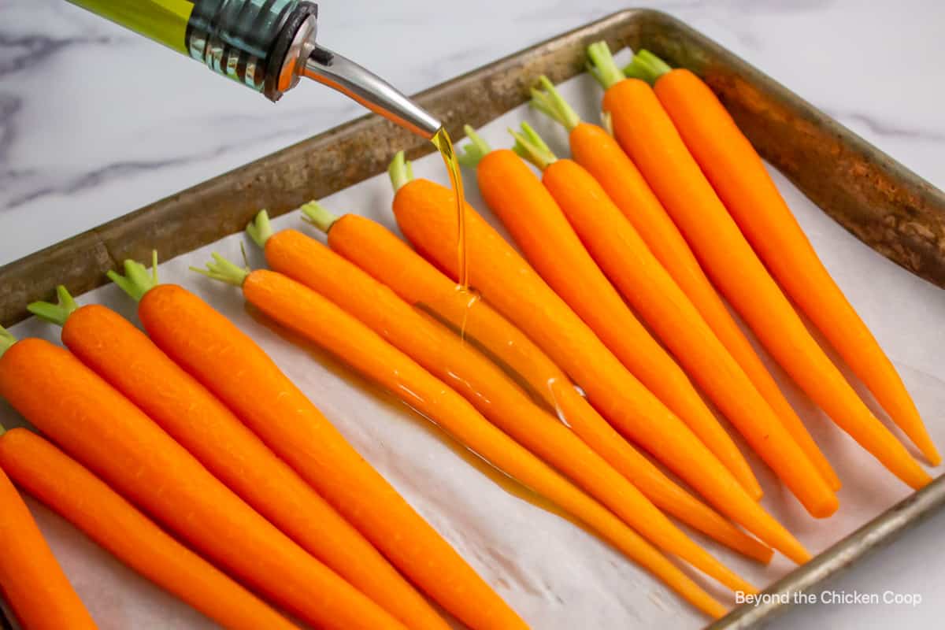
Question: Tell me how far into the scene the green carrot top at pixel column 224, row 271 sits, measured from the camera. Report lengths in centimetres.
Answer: About 51.5 centimetres

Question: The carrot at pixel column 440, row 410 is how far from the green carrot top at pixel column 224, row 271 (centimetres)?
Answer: About 8.3 centimetres

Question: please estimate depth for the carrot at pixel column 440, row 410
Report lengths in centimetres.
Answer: About 48.8 centimetres

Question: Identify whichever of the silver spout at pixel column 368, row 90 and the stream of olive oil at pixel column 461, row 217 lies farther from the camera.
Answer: The stream of olive oil

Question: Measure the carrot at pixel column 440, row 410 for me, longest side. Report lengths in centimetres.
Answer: About 18.1 centimetres

